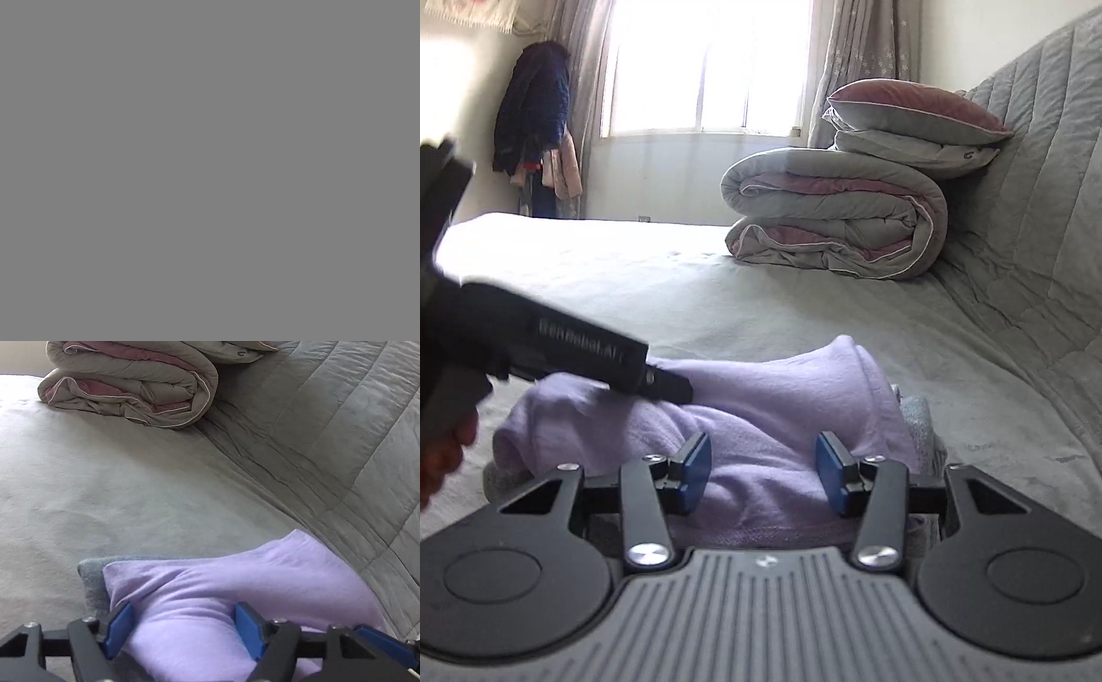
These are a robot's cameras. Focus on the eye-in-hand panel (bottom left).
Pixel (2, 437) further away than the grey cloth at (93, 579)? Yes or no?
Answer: Yes
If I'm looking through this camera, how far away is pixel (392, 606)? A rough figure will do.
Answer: 34 cm
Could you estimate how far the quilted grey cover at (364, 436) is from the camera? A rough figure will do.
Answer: 49 cm
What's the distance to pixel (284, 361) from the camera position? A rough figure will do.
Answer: 71 cm
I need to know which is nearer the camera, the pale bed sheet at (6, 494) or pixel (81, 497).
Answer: The pale bed sheet at (6, 494)
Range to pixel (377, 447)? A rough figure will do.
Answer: 47 cm
